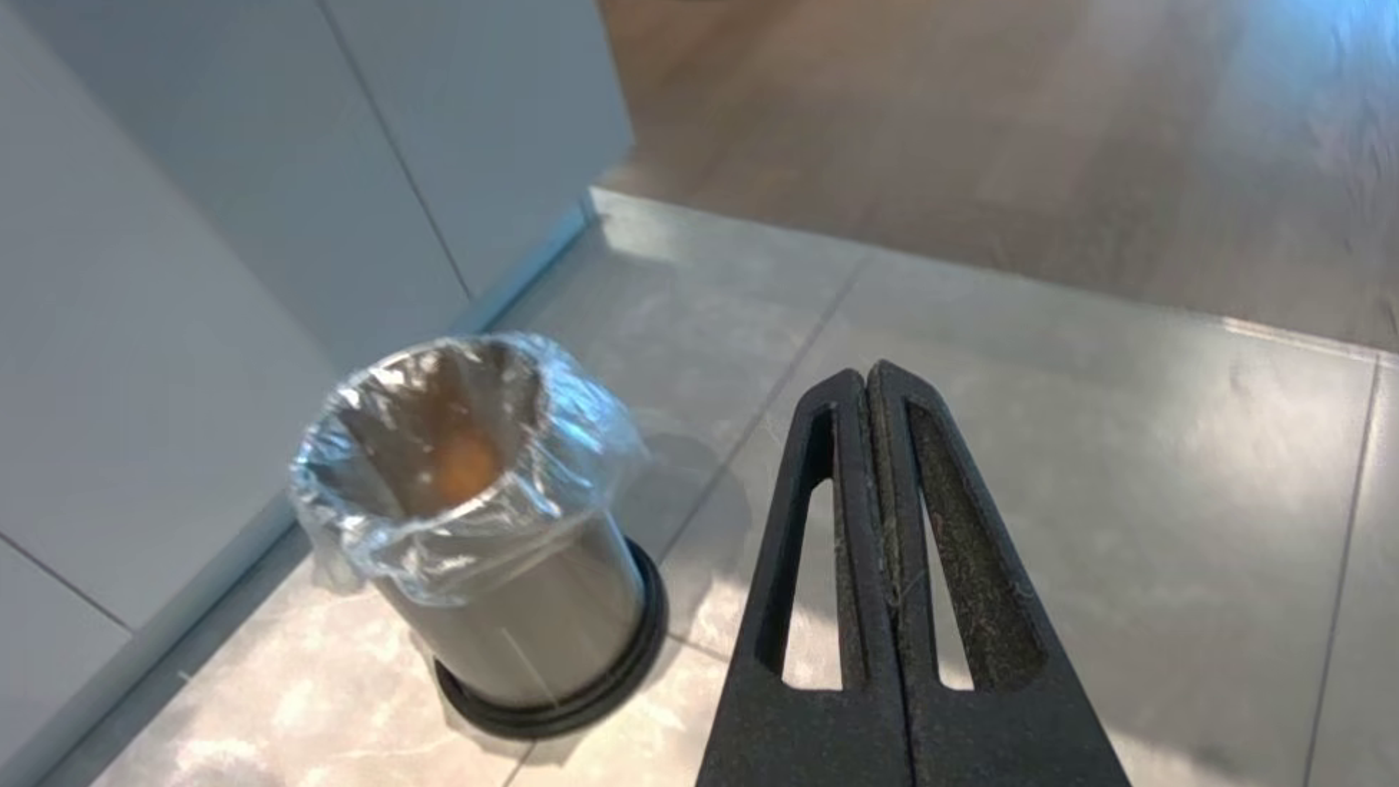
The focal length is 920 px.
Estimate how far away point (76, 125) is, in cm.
67.7
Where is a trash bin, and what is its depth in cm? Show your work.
Position in the image: (468, 458)
Opposite edges: (358, 373), (648, 669)
Span in pixels = sqrt((648 - 358)**2 + (669 - 373)**2) = 414 px
Real span ~ 35.8 cm
Depth = focal length * real span / span in pixels = 920 * 35.8 / 414 = 79.6 cm
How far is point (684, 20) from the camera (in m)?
1.666
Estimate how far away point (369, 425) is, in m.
0.729
